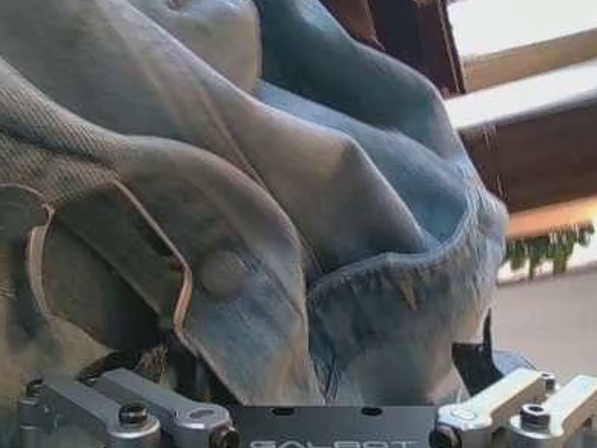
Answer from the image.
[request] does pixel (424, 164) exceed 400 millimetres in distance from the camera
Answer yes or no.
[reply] no
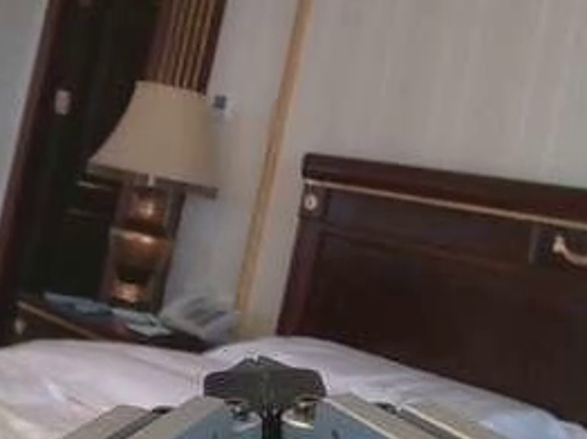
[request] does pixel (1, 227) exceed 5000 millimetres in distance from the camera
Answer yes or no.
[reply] no
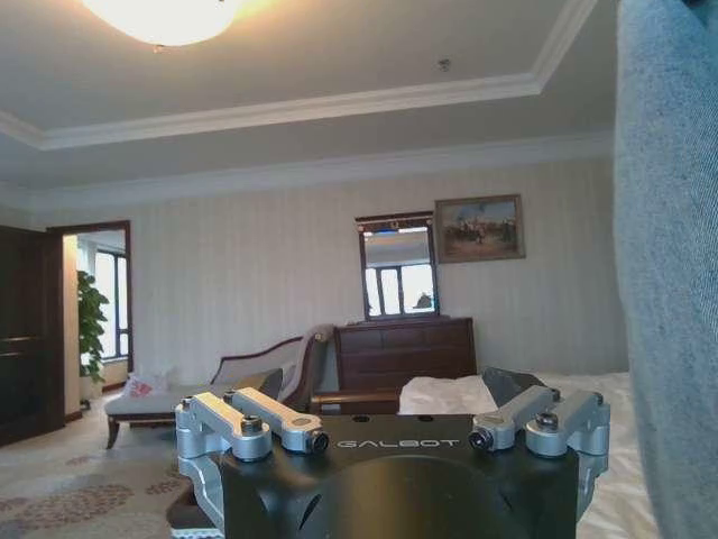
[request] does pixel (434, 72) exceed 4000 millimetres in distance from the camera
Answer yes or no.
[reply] no
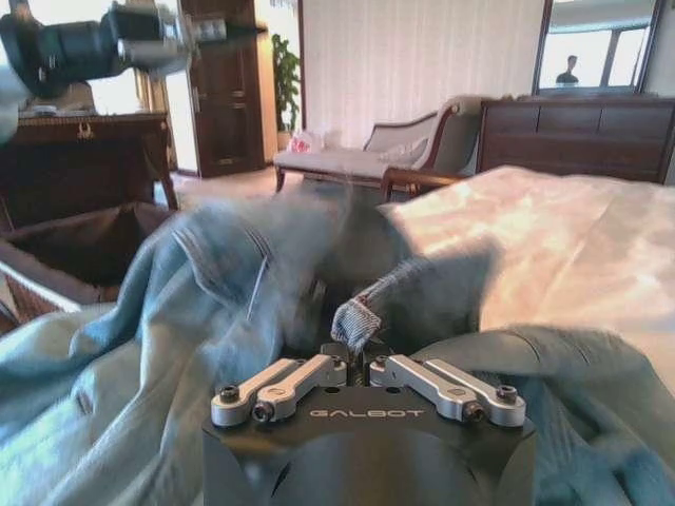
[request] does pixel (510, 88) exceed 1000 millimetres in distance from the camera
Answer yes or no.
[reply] yes
